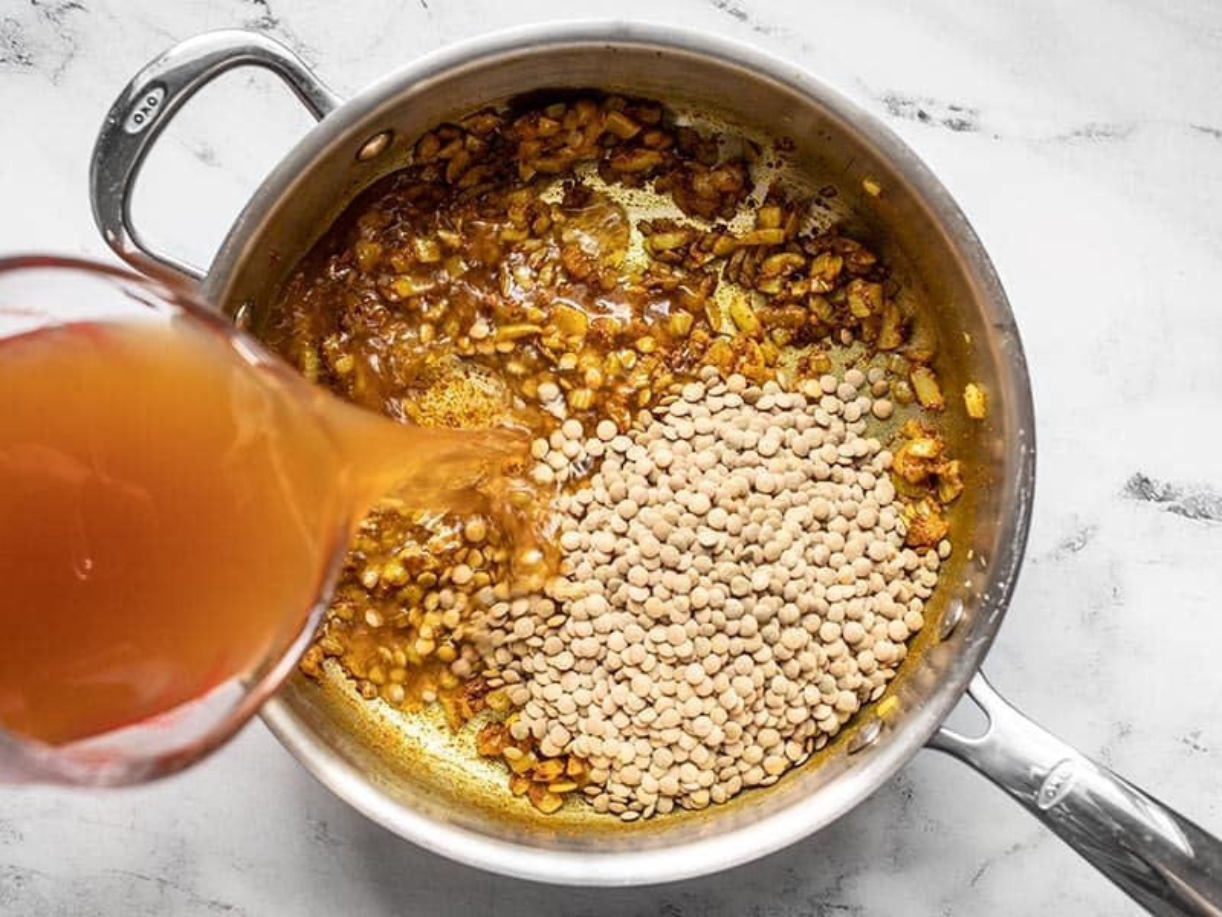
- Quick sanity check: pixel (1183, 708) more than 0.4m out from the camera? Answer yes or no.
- Yes
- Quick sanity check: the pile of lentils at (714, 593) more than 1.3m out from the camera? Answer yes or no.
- No
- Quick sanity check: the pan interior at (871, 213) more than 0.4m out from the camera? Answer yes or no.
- Yes
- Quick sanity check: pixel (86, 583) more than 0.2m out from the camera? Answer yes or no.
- Yes
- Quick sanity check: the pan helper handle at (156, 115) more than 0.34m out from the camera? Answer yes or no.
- Yes
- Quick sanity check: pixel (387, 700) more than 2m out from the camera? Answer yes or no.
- No
